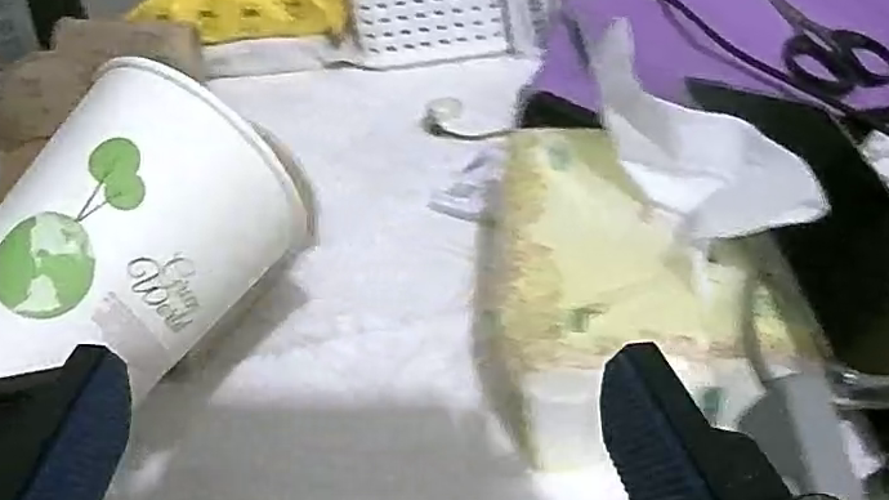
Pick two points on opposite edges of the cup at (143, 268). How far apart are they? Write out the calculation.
Actual size: about 6.2 cm
Edges: (20, 176), (223, 329)
Apparent size = sqrt((223 - 20)^2 + (329 - 176)^2) = 254 px
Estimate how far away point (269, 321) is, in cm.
30.0
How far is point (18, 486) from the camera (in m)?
0.081
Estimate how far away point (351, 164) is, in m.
0.394
